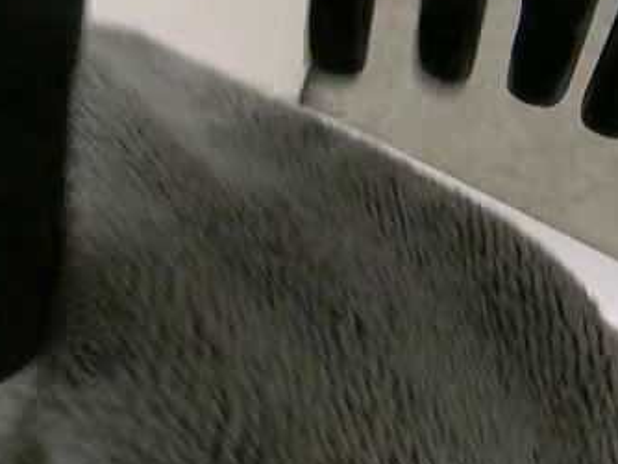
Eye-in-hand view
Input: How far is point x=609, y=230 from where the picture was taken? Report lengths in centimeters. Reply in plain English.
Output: Point x=609, y=230 has a depth from the camera of 60.9 cm.
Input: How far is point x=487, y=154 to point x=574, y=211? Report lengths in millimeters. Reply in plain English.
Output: Going straight from point x=487, y=154 to point x=574, y=211 covers 107 mm.
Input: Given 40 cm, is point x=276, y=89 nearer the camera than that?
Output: No
